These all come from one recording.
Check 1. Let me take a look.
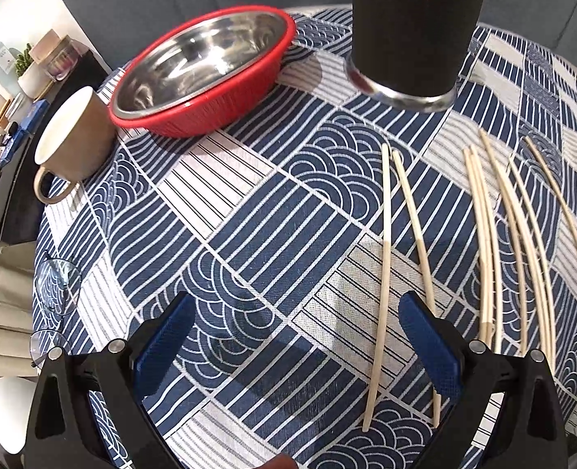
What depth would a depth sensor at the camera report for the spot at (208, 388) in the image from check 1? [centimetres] Roughly 13.6 centimeters.
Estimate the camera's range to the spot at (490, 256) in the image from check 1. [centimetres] The depth is 13.2 centimeters.
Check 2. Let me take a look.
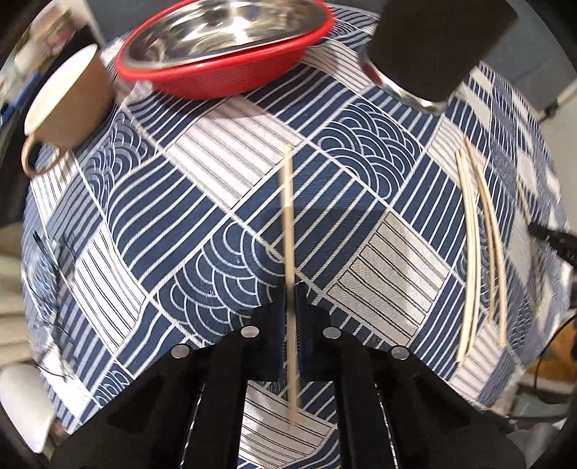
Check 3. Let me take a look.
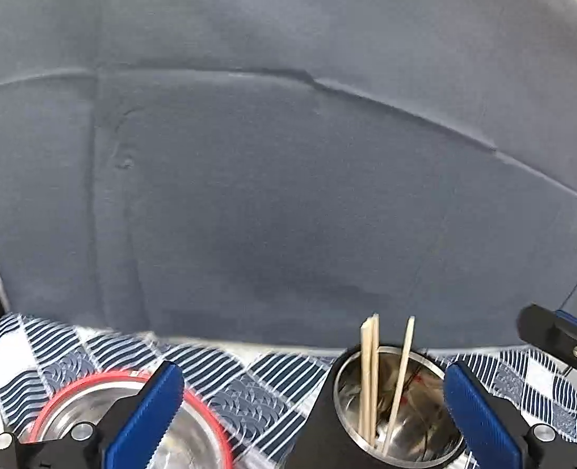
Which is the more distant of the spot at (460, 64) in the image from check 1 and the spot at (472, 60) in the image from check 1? Looks like the spot at (472, 60) in the image from check 1.
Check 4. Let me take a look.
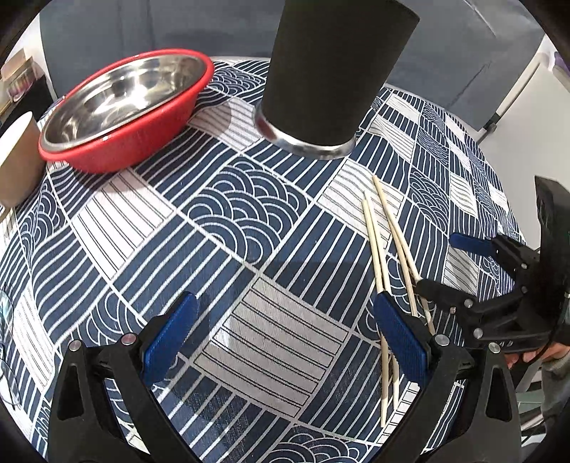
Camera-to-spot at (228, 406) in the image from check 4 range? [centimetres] About 9.9 centimeters.
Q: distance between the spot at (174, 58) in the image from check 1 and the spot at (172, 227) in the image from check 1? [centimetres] ~19.1 centimeters
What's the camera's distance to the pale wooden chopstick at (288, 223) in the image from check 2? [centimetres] I'd estimate 13.8 centimeters.
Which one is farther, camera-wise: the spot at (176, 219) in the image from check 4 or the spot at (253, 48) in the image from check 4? The farther one is the spot at (253, 48) in the image from check 4.
